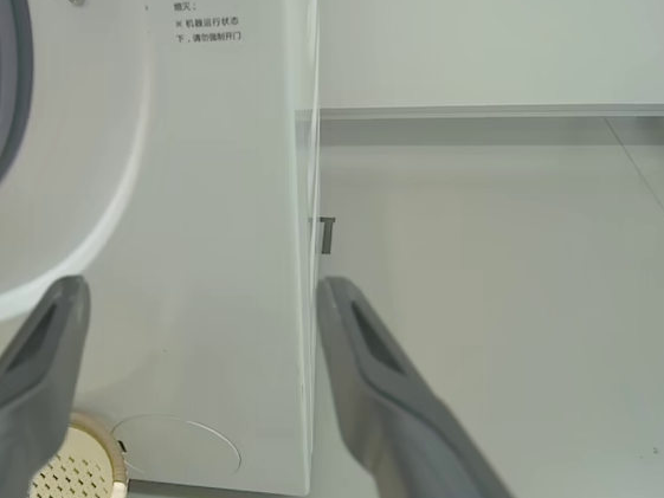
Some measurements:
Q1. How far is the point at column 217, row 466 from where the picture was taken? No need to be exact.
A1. Approximately 0.45 meters.

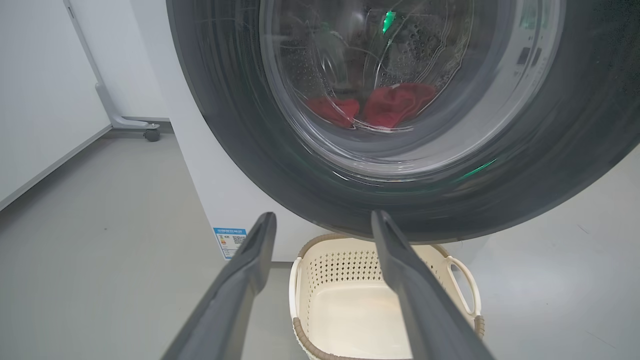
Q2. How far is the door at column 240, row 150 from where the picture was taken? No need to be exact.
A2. Approximately 0.32 meters.

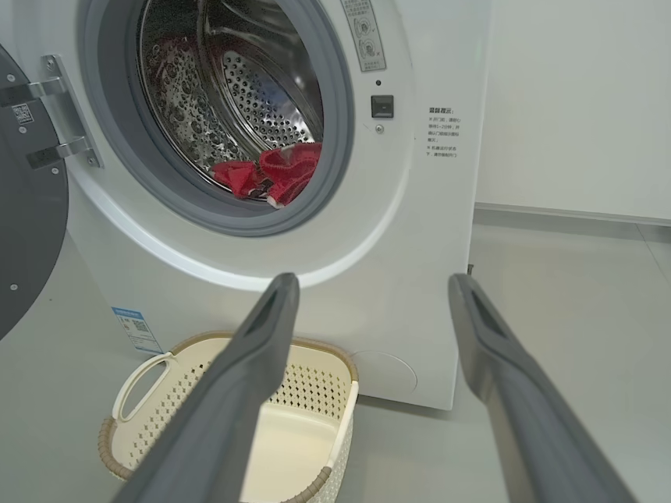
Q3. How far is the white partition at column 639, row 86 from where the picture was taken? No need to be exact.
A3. Approximately 0.70 meters.

